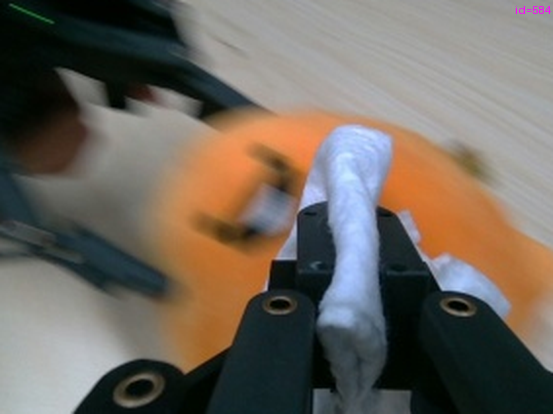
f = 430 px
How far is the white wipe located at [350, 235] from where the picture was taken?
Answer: 0.083 meters
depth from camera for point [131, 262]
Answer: 0.133 meters
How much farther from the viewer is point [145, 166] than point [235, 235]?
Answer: 0.172 meters
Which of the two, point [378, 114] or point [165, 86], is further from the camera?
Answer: point [378, 114]
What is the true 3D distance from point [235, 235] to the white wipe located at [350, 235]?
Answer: 0.033 meters
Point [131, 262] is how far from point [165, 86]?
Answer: 0.071 meters
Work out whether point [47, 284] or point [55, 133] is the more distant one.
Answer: point [47, 284]
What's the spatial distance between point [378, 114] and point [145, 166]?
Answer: 0.160 meters
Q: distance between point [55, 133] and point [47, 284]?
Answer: 0.084 meters
